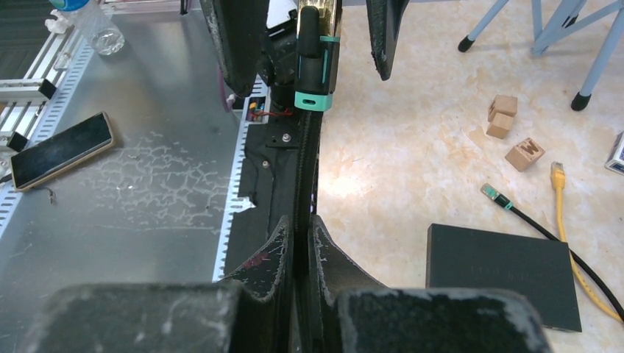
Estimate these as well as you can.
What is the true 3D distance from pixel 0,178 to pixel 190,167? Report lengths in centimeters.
32.5 cm

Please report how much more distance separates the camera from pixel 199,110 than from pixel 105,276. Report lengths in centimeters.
11.9 cm

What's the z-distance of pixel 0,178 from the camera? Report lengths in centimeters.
52.0 cm

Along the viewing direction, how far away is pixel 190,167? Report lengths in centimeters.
50.0 cm

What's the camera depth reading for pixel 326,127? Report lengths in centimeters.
51.7 cm

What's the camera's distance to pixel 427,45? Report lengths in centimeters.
57.7 cm

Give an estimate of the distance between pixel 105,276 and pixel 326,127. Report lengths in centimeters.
38.5 cm

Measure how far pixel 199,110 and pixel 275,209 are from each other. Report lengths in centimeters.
23.7 cm

